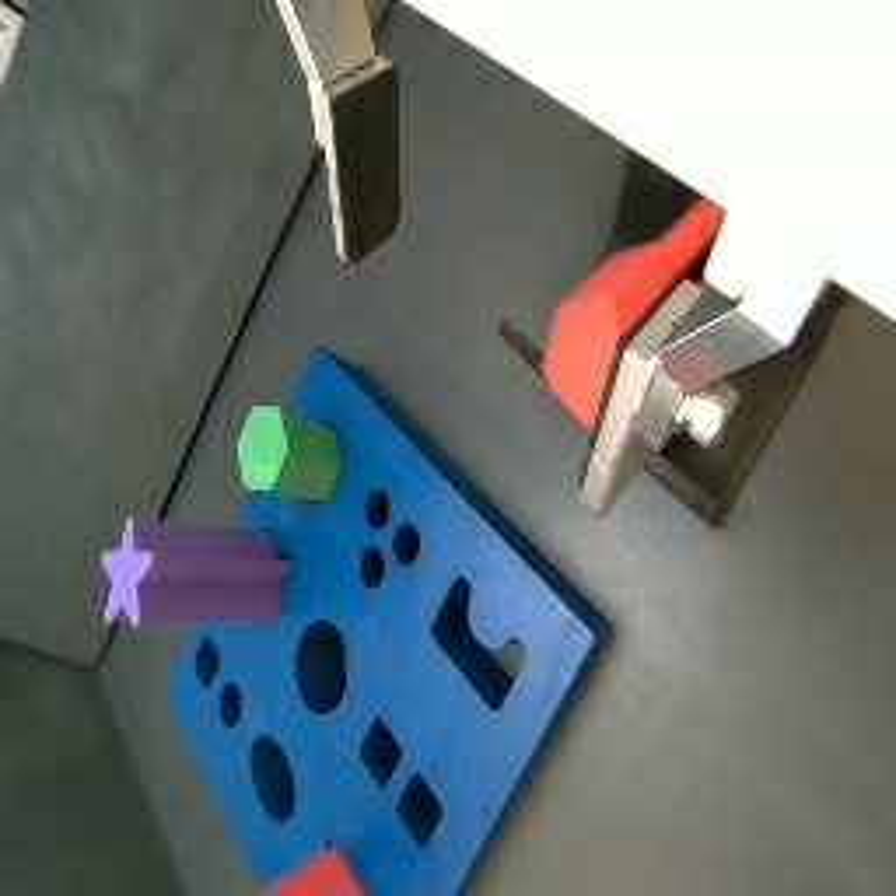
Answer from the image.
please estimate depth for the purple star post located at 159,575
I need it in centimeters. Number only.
28.5

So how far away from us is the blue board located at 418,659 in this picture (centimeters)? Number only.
31.0

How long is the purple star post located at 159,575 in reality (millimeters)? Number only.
103

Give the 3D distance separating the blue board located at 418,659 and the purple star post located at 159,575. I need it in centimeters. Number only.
14.3

